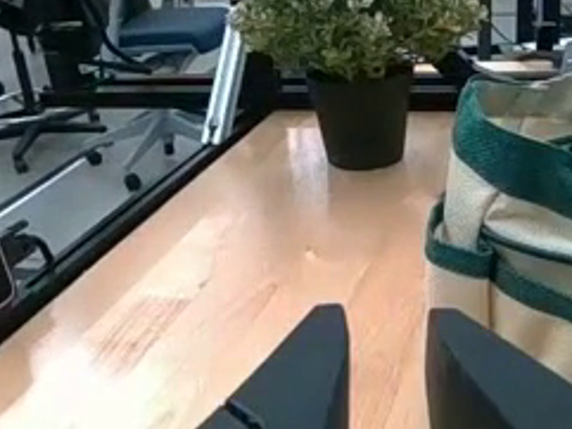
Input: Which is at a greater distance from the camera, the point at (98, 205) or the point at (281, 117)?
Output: I'd go with the point at (98, 205).
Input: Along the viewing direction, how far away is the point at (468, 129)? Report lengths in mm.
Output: Estimated at 253 millimetres.
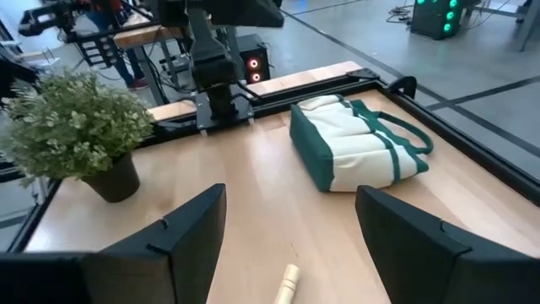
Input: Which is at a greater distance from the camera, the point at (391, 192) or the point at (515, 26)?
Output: I'd go with the point at (515, 26).
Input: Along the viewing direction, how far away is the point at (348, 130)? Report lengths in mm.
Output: Estimated at 420 millimetres.
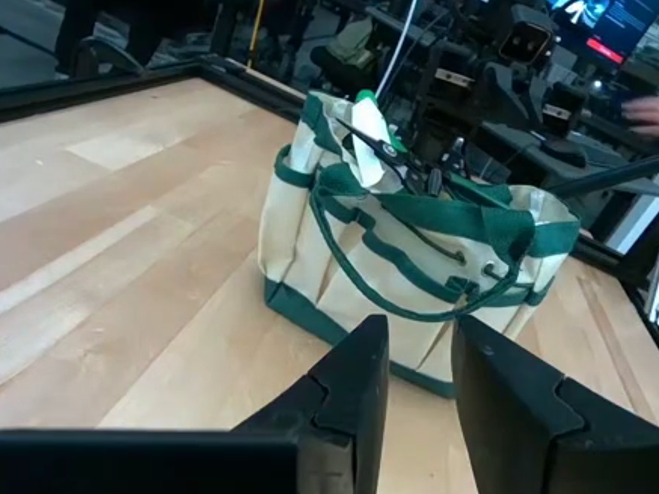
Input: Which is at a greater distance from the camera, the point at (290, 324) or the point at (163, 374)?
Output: I'd go with the point at (290, 324).
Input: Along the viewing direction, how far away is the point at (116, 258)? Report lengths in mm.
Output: Estimated at 350 millimetres.
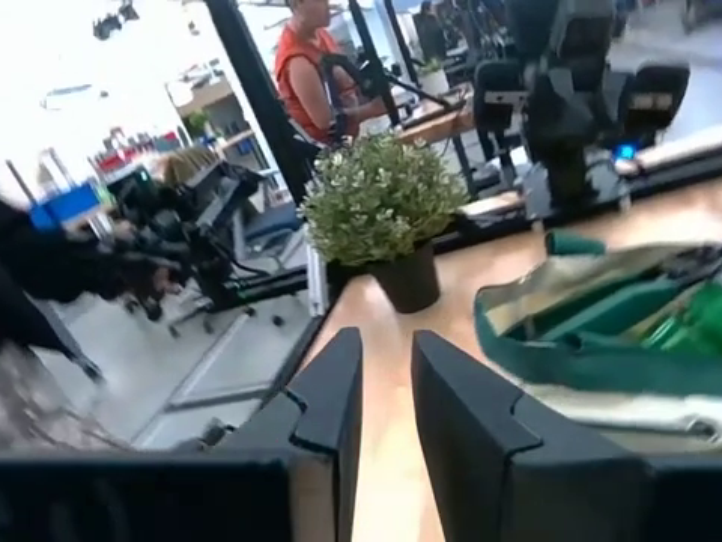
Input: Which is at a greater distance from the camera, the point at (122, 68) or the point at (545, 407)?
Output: I'd go with the point at (122, 68).
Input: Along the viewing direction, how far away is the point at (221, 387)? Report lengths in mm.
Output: Estimated at 2575 millimetres.
